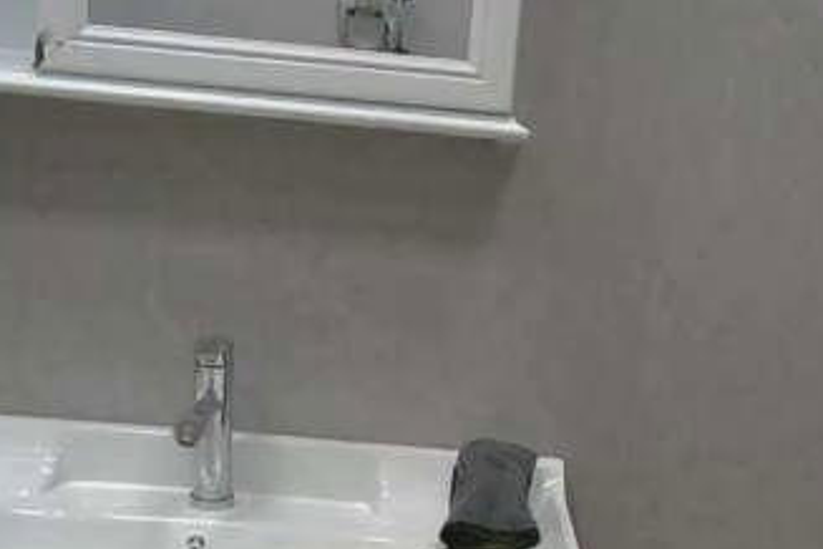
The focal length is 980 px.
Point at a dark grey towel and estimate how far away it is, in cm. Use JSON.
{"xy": [489, 517], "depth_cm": 103.2}
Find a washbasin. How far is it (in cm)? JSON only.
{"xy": [36, 545], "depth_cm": 101.9}
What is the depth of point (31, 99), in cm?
105.8
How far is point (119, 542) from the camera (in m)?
1.036
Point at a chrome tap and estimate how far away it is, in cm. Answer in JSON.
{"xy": [202, 429], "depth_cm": 99.5}
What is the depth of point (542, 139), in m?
1.088
